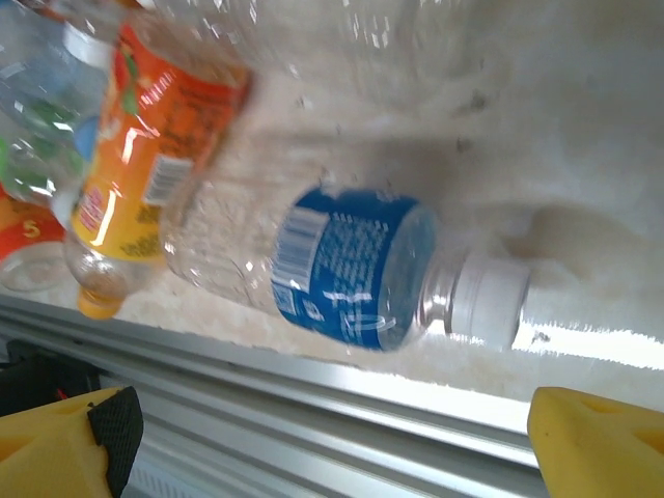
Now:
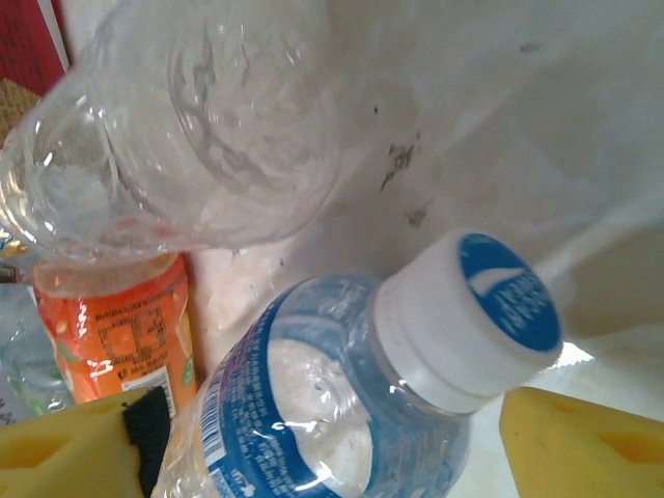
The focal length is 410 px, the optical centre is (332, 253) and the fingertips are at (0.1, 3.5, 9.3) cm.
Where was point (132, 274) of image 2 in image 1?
[214, 71]
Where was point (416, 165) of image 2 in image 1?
[485, 114]
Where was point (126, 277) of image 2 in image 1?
[209, 71]
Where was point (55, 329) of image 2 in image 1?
[136, 79]
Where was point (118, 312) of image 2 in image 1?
[196, 96]
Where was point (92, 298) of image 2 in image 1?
[184, 72]
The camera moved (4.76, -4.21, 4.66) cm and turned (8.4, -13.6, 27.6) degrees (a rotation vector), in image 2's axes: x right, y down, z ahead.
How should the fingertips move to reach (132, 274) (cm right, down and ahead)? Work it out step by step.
In image 1: (214, 71)
Lens distortion: small
With the camera's turn undone = (214, 71) rotated by (-8.4, 13.6, -27.6) degrees = (264, 190)
Parallax in x = 264 - 132 = 132 px
Pixels from centre = 264 - 332 = -68 px
Depth = (focal length * move right - pixels from centre * move ahead) / parallax = (410 * 4.76 - (-68) * 4.66) / 132 = (1951.6 - (-316.88)) / 132 = 2268.48 / 132 = 17.2 cm
Right of the camera = (x - centre x) * depth / focal length = (132 - 332) * 17.2 / 410 = -8.4 cm
Down from the camera = (y - centre y) * depth / focal length = (274 - 253) * 17.2 / 410 = 0.9 cm
From the fingertips = (right, down, depth) - fingertips = (-8.4, 0.9, 17.2) - (0.1, 3.5, 9.3) = (-8.5, -2.6, 7.9) cm
If I closed now, would that point be between the fingertips? no
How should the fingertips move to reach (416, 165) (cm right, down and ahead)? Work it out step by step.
In image 1: (485, 114)
Lens distortion: small
With the camera's turn undone = (485, 114) rotated by (-8.4, 13.6, -27.6) degrees = (517, 86)
Parallax in x = 517 - 416 = 101 px
Pixels from centre = 517 - 332 = 185 px
Depth = (focal length * move right - pixels from centre * move ahead) / parallax = (410 * 4.76 - 185 * 4.66) / 101 = (1951.6 - 862.1) / 101 = 1089.5 / 101 = 10.8 cm
Right of the camera = (x - centre x) * depth / focal length = (416 - 332) * 10.8 / 410 = 2.2 cm
Down from the camera = (y - centre y) * depth / focal length = (165 - 253) * 10.8 / 410 = -2.3 cm
From the fingertips = (right, down, depth) - fingertips = (2.2, -2.3, 10.8) - (0.1, 3.5, 9.3) = (2.1, -5.8, 1.5) cm
If I closed now, would that point be between the fingertips? no
